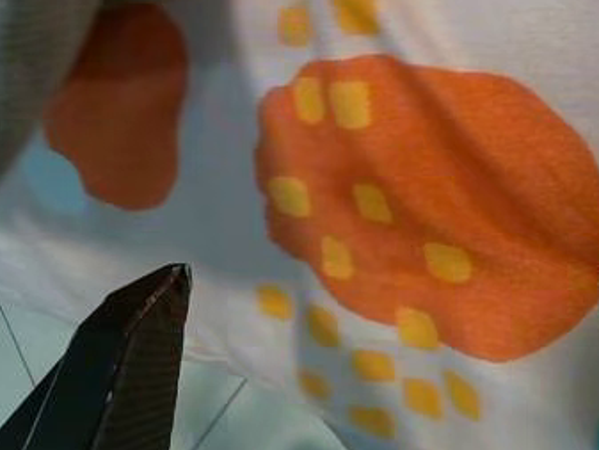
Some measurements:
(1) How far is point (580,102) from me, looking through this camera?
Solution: The depth at point (580,102) is 3.8 in.
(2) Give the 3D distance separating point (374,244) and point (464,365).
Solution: The distance of point (374,244) from point (464,365) is about 1.1 in.
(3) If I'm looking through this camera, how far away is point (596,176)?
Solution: The camera is separated from point (596,176) by 4.0 in.
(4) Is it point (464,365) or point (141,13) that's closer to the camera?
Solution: Depth-wise, of point (464,365) and point (141,13), the nearer is point (464,365).
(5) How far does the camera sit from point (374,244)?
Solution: The z-distance from the camera to point (374,244) is 5.4 in.
